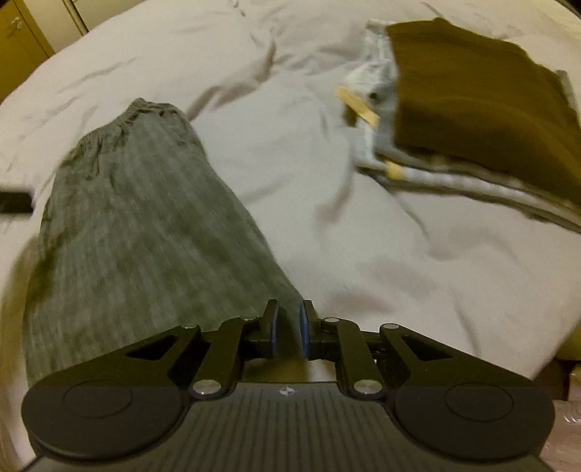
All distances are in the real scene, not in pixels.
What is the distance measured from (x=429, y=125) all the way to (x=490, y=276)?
11.7 centimetres

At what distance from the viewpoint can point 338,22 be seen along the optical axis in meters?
0.264

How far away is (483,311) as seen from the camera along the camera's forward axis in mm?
146

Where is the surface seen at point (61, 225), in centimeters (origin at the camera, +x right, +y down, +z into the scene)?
(-22.1, -1.9, 19.0)

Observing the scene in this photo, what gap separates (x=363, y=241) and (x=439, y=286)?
0.063m

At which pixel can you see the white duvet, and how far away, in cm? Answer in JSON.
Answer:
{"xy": [399, 254], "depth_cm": 17.2}

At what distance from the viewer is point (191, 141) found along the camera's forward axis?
8.71 inches

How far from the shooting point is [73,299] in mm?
159

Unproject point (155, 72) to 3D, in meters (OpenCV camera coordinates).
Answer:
(-0.202, -0.265, 0.310)

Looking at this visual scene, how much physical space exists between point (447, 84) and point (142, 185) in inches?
10.43

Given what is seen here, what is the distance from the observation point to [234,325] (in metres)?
0.090

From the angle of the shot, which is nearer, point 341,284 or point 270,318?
point 270,318

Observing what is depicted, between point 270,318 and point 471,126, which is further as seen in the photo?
point 471,126

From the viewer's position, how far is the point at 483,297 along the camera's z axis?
0.149m

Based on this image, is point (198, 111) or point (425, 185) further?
point (198, 111)

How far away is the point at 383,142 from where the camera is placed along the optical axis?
0.189m

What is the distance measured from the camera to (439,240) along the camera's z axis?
0.171 meters

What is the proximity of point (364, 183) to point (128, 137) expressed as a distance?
24.8cm
